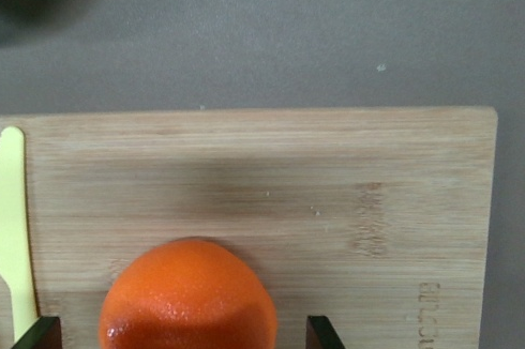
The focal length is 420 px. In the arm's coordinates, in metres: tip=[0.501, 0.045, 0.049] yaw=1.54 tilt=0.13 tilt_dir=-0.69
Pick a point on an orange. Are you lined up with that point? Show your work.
Orange: pixel (188, 329)
Spot straight below the gripper: (185, 325)
Error right in the picture ~ 0.002 m
Error up in the picture ~ 0.002 m
Picture right, in the arm's axes = (cos(yaw), sin(yaw)) = (cos(1.54), sin(1.54)) = (0.031, 1.000)
Picture up, in the arm's axes = (-sin(yaw), cos(yaw)) = (-1.000, 0.031)
Move = error right * picture right + error up * picture up = 0.002 * (0.031, 1.000) + 0.002 * (-1.000, 0.031) = (-0.002, 0.002) m
Goal = tip + move = (0.501, 0.045) + (-0.002, 0.002) = (0.499, 0.047) m
Distance to move = sqrt((-0.002)**2 + 0.002**2) = 0.003 m
Lined up (within 0.02 m)? 0.003 < 0.02, so yes
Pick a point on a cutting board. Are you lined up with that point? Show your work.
Cutting board: pixel (354, 209)
Spot straight below the gripper: (185, 325)
Error right in the picture ~ 0.076 m
Error up in the picture ~ 0.034 m
Picture right, in the arm's axes = (cos(yaw), sin(yaw)) = (cos(1.54), sin(1.54)) = (0.031, 1.000)
Picture up, in the arm's axes = (-sin(yaw), cos(yaw)) = (-1.000, 0.031)
Move = error right * picture right + error up * picture up = 0.076 * (0.031, 1.000) + 0.034 * (-1.000, 0.031) = (-0.032, 0.077) m
Goal = tip + move = (0.501, 0.045) + (-0.032, 0.077) = (0.469, 0.122) m
Distance to move = sqrt((-0.032)**2 + 0.077**2) = 0.083 m
Lined up (within 0.02 m)? 0.083 >= 0.02, so no
